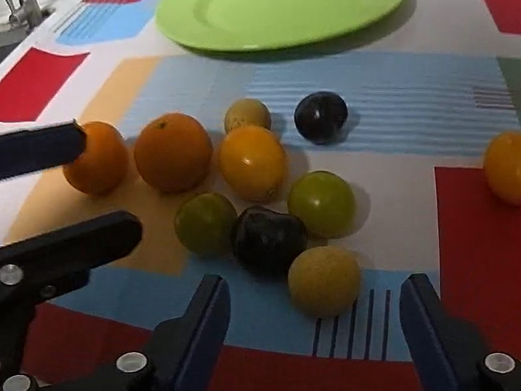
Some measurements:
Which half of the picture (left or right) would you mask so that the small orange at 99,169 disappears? left
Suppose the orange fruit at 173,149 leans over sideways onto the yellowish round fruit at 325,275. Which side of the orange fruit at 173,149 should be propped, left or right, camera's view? right
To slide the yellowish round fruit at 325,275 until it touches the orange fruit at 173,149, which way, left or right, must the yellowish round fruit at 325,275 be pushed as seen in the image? left
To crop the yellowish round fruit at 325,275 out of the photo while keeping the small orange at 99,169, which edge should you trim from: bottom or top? bottom
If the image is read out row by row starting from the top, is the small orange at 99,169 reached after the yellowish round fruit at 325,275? no
